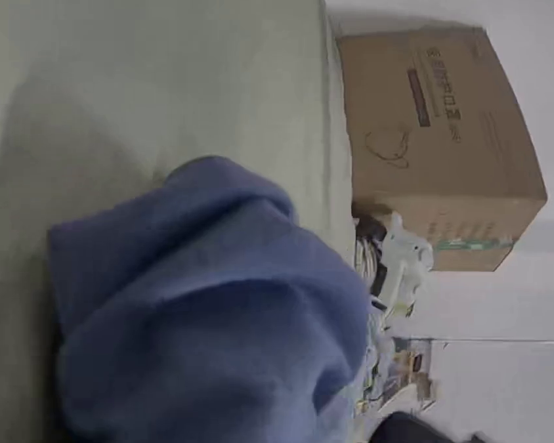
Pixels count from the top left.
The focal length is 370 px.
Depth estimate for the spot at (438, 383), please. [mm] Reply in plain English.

Its depth is about 2866 mm.

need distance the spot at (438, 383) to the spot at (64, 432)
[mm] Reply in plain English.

~3412 mm

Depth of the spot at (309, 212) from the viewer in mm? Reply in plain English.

Roughly 318 mm.

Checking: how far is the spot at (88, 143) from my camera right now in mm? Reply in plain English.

Its depth is about 81 mm.

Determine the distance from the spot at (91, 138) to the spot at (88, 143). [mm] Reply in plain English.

I get 2 mm.

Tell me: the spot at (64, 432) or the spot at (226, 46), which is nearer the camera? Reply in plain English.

Going with the spot at (64, 432).

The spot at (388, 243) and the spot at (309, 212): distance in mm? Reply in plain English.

Approximately 583 mm.

